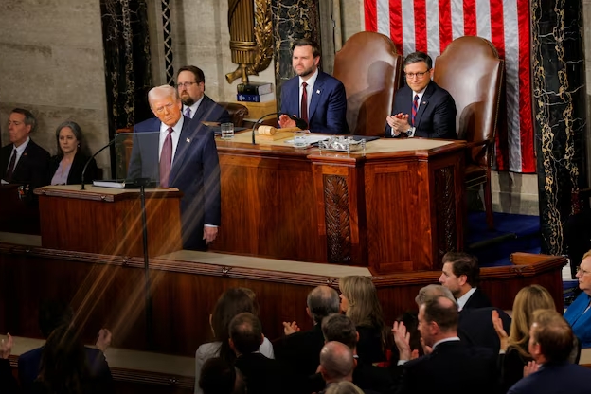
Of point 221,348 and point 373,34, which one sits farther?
point 373,34

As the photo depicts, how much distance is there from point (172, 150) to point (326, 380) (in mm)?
5623

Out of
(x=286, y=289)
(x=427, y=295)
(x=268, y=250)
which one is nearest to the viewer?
(x=427, y=295)

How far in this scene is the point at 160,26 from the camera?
2205 cm

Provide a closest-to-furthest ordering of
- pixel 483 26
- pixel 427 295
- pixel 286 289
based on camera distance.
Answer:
pixel 427 295
pixel 286 289
pixel 483 26

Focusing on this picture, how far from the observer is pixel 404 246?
1535 cm

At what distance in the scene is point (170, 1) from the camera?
22.1 m

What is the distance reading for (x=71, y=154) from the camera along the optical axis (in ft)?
60.0

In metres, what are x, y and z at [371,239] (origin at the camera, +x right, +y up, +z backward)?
(0.53, -0.29, -15.37)

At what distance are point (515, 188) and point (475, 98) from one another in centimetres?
155

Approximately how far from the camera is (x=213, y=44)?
72.6 feet

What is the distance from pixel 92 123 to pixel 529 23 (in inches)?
173

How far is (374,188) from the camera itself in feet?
49.9

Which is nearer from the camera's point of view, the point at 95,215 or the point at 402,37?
the point at 95,215

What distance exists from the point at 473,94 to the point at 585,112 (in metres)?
1.63

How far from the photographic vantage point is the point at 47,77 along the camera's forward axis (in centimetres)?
2087

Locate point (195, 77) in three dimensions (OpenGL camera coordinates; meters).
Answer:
(-0.77, 0.93, -17.16)

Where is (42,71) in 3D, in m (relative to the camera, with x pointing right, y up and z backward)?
(-2.39, 1.18, -20.90)

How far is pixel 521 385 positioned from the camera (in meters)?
9.39

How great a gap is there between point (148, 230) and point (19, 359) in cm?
268

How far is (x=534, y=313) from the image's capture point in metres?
9.98

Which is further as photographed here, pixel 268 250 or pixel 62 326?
pixel 268 250

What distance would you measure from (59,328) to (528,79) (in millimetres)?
9061
